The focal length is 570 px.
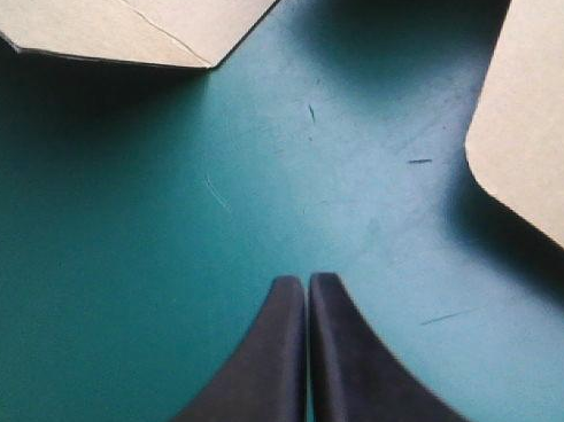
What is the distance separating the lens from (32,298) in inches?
9.55

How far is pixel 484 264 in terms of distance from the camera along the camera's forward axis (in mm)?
218

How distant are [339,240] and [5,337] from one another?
0.461 ft

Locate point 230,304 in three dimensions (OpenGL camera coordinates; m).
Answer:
(-0.020, -0.037, -0.229)

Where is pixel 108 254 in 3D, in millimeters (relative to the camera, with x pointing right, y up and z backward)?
(-72, -18, -243)

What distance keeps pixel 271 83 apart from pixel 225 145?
3.5cm

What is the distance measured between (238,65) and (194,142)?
0.041m

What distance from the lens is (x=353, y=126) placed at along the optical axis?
0.241 meters

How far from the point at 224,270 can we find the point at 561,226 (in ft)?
0.412

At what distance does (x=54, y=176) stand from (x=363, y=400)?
8.53 inches

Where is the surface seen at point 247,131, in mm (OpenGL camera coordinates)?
(-15, 35, -248)

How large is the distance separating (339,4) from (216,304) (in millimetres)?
146

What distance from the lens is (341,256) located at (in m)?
0.227

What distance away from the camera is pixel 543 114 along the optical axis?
0.196 meters

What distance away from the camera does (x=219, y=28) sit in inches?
10.31

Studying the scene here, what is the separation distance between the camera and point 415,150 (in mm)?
234

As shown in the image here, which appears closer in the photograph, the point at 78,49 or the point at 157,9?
the point at 78,49

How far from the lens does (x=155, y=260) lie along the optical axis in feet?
0.783

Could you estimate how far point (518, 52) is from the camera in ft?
0.662
